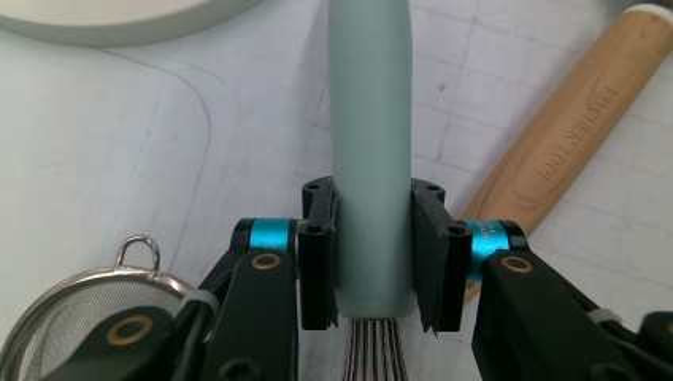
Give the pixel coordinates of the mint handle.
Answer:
(369, 102)

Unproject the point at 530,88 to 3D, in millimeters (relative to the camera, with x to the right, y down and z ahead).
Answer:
(74, -38, 130)

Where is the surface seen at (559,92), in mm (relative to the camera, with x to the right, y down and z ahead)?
(76, -33, 116)

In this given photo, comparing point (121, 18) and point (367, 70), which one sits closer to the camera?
point (367, 70)

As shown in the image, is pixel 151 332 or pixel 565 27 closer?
pixel 151 332

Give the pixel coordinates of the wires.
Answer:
[378,350]

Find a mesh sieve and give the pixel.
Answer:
(72,310)

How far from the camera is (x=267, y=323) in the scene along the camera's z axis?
0.054 m

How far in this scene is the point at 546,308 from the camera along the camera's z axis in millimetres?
56

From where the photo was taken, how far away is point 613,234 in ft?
0.402

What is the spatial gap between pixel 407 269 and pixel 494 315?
1.07 inches

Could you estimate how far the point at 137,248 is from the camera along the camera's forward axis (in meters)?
0.121

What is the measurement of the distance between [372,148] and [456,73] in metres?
0.066

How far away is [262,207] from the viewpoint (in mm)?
123

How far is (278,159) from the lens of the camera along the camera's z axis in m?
0.125

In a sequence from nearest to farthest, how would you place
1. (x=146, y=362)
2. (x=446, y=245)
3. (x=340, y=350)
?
(x=146, y=362) < (x=446, y=245) < (x=340, y=350)

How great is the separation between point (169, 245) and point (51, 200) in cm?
4.6

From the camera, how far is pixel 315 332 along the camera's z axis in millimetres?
111

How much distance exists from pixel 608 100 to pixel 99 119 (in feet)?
0.579

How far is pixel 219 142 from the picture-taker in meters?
0.126
